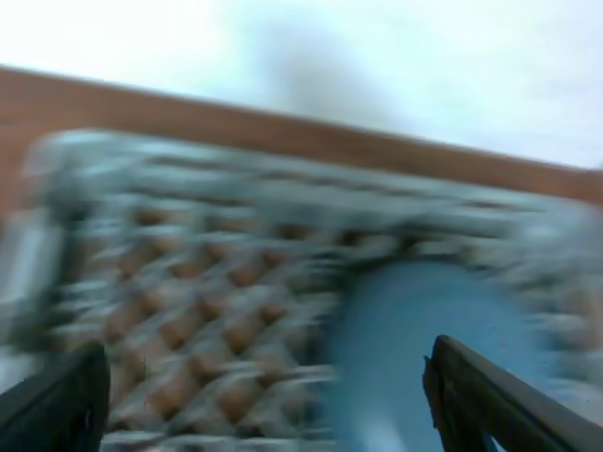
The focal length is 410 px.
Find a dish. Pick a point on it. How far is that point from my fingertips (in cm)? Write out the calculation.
Where the fingertips would meet: at (260, 373), depth ≈ 9.5 cm
Dish: at (415, 339), depth ≈ 30.1 cm
Forward = object depth - fingertip depth = 30.1 - 9.5 = 20.6 cm
Right of the fingertips ≈ 11.4 cm
Down from the fingertips ≈ 5.1 cm
Distance = √(forward² + right² + down²) = √(20.6² + 11.4² + 5.1²) = 24.1 cm
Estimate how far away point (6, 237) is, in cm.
36.5
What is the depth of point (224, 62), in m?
0.389
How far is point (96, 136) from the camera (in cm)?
31.1
